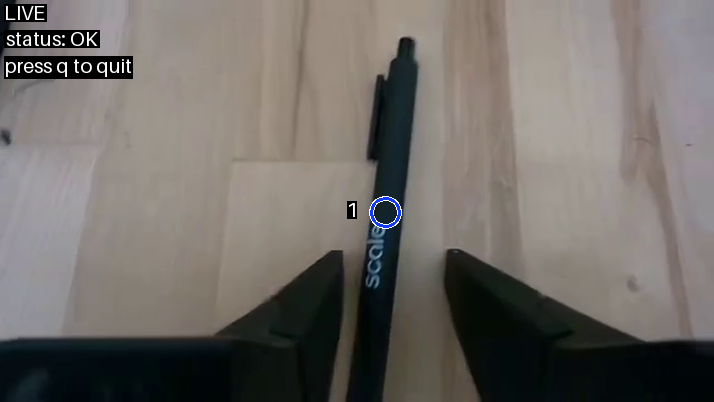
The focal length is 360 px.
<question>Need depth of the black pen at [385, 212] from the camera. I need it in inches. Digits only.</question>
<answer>3</answer>
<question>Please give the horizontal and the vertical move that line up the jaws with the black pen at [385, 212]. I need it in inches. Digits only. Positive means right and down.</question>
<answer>(0, -1)</answer>
